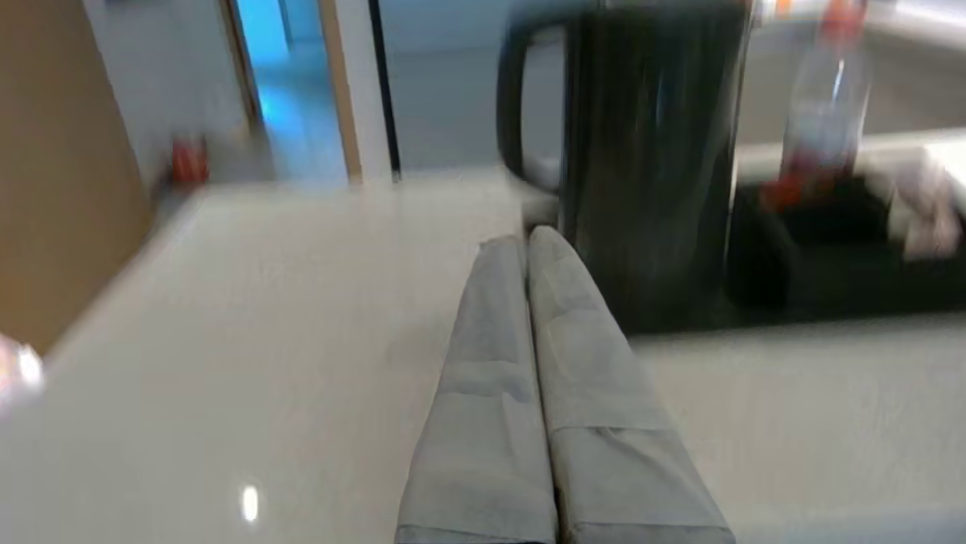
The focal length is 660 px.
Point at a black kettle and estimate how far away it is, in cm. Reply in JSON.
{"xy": [651, 55], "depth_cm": 46.9}
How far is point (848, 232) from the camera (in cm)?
57.4
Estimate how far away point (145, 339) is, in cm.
59.7
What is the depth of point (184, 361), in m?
0.561
